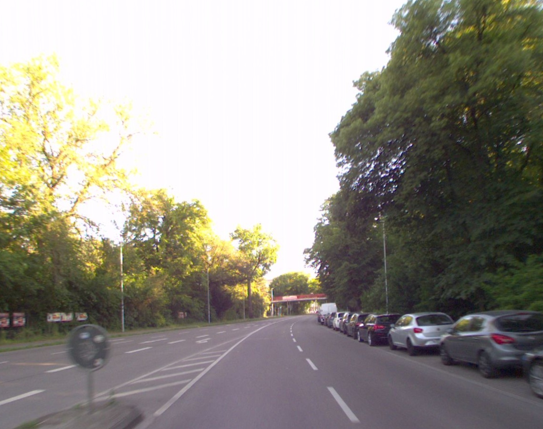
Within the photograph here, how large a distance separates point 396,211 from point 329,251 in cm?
3894

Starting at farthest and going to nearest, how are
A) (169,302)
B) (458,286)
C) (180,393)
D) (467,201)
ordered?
(169,302) → (467,201) → (458,286) → (180,393)

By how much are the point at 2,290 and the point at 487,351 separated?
26127 millimetres

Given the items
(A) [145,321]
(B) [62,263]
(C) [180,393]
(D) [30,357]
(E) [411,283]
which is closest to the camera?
(C) [180,393]

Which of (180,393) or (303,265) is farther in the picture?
(303,265)

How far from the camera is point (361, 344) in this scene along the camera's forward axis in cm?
2087

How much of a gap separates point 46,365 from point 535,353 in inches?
548

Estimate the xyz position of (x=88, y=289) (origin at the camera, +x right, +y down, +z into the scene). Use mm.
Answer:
(-14081, 5645, 34503)

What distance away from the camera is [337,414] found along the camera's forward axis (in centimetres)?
651

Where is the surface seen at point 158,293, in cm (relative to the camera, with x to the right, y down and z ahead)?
(-1162, 796, 4600)

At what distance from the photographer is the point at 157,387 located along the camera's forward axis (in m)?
9.42

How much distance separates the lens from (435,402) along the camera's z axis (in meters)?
7.37

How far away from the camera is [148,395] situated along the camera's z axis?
27.7 ft

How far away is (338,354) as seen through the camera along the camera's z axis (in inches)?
648

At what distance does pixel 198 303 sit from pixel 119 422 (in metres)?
63.5

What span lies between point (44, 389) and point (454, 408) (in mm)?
8218

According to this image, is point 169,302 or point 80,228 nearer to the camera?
point 80,228

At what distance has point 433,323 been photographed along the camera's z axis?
15.0 meters

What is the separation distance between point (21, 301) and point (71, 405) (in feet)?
90.6

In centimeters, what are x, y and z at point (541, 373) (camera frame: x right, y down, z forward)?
(464, 270, 763)

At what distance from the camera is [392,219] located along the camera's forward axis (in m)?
26.6

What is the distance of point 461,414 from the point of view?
21.3 ft
